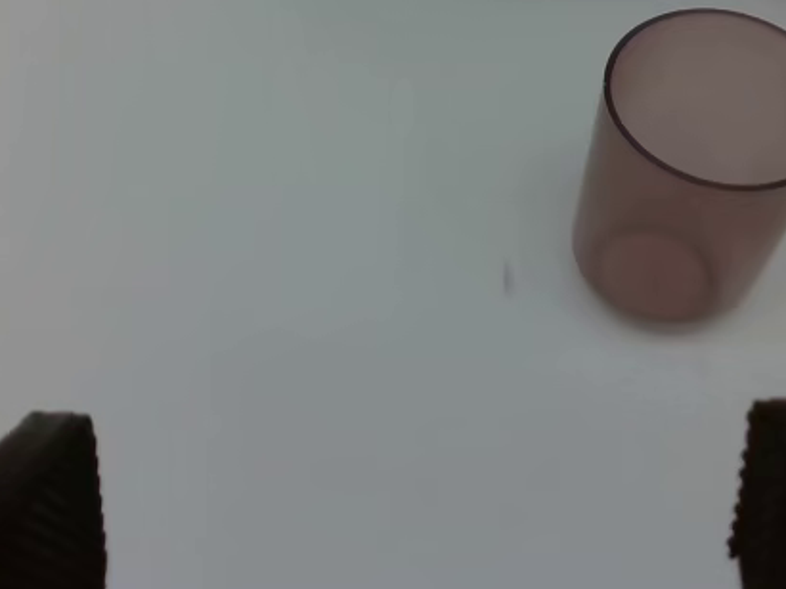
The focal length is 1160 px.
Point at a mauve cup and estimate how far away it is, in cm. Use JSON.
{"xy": [718, 127], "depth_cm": 37.6}
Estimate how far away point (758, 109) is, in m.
0.365
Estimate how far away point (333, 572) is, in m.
0.354
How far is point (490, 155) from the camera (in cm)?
44.8
